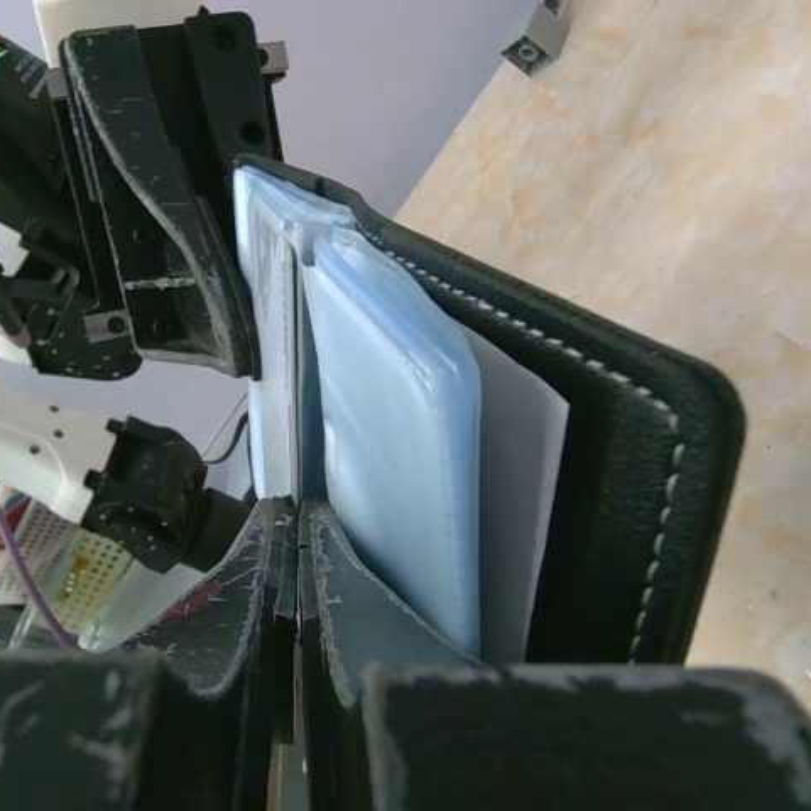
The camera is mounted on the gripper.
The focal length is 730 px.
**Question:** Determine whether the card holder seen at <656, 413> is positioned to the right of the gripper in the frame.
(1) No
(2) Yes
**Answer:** (2) Yes

